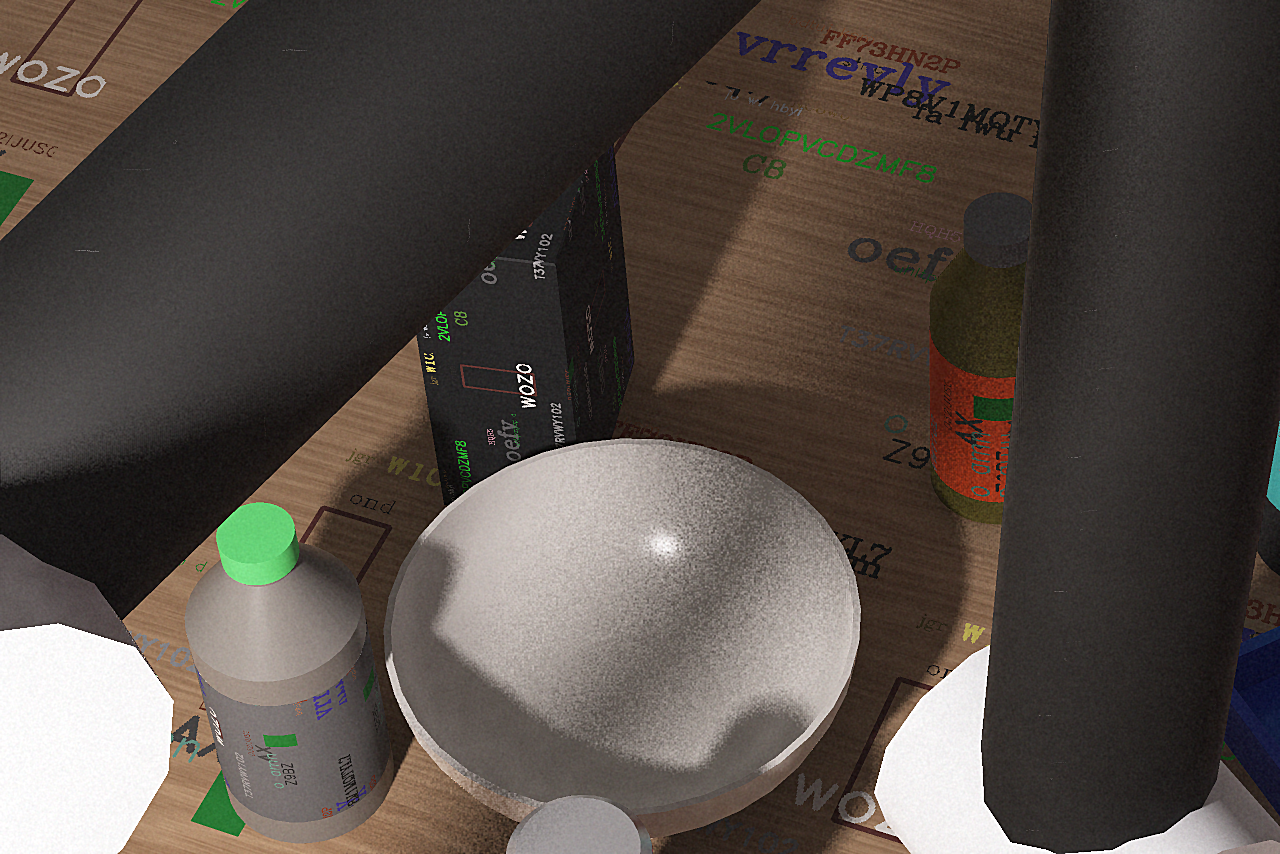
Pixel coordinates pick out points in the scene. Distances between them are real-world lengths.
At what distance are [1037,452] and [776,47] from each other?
0.67m

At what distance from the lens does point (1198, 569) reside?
1109 millimetres

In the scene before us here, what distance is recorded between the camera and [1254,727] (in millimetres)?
1419

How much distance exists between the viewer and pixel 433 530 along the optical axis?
146.6 cm

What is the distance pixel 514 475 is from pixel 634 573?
6.9cm

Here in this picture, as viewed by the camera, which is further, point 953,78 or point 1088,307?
point 953,78

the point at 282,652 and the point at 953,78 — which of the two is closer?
the point at 282,652

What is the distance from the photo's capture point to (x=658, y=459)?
1494mm

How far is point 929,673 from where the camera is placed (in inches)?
58.35

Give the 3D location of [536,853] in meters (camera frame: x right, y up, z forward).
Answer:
(-0.037, -0.153, 1.273)

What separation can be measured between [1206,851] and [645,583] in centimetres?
36.6

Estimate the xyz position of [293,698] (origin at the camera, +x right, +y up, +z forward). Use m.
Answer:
(-0.134, -0.105, 1.373)

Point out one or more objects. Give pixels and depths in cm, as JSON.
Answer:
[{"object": "bottle", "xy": [977, 357], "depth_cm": 145.5}]

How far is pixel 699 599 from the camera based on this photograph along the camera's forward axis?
1.50m

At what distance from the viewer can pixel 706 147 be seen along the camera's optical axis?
66.75 inches

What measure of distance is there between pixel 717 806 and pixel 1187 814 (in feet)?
0.74

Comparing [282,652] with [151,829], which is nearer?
[282,652]

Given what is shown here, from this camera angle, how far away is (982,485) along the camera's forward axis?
151.4 centimetres
